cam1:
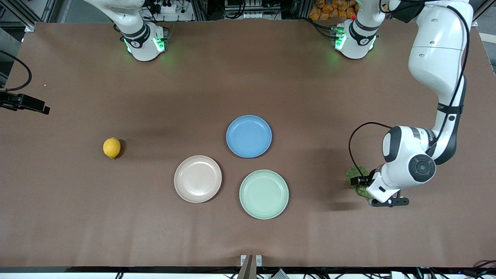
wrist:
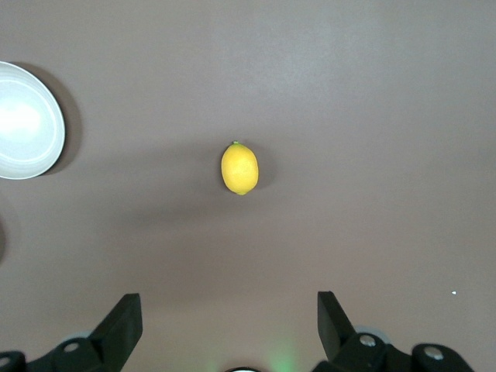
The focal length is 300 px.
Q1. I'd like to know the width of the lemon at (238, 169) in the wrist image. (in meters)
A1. Roughly 0.078 m.

